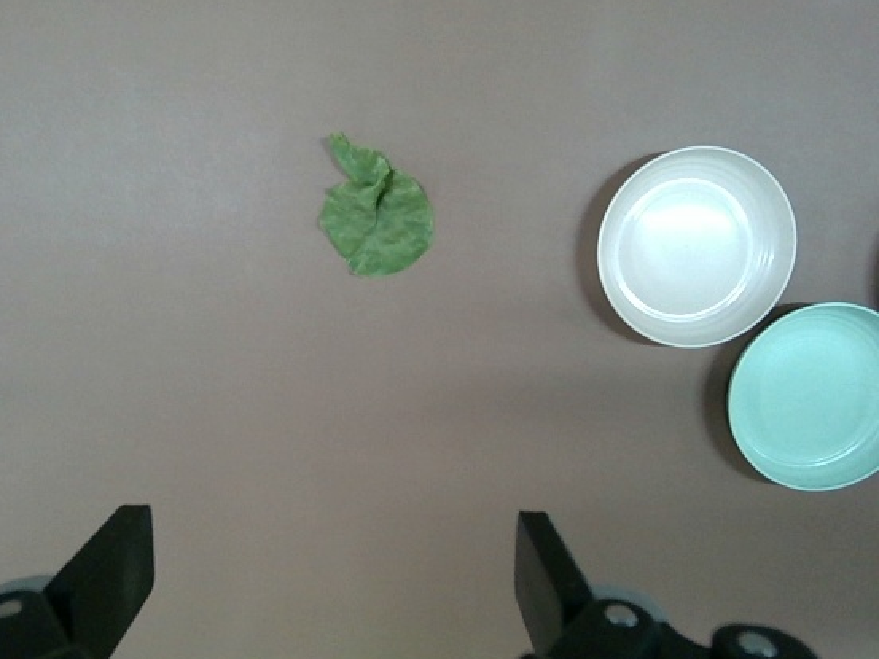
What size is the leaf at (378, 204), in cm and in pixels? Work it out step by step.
Actual size ~ 11.6 cm
Edges: (370, 274), (385, 157)
Size in the image = sqrt((385 - 370)**2 + (274 - 157)**2) = 118 px
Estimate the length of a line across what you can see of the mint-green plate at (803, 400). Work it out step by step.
Actual size ~ 19.2 cm
Edges: (803, 308), (803, 489)
Size in the image = 489 - 308 = 181 px
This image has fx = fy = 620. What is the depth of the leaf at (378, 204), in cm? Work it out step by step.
Distance from the camera = focal length * actual size / size in the image = 620 * 11.6 / 118 = 60.9 cm
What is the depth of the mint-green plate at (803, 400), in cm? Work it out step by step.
Distance from the camera = focal length * actual size / size in the image = 620 * 19.2 / 181 = 65.8 cm
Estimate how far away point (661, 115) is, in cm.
60.9
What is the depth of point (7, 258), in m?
0.618
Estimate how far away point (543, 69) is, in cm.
60.2
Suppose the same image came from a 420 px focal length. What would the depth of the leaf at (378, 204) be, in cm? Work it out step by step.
Distance from the camera = focal length * actual size / size in the image = 420 * 11.6 / 118 = 41.3 cm
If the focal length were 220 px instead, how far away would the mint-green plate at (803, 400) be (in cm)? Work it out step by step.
Distance from the camera = focal length * actual size / size in the image = 220 * 19.2 / 181 = 23.3 cm
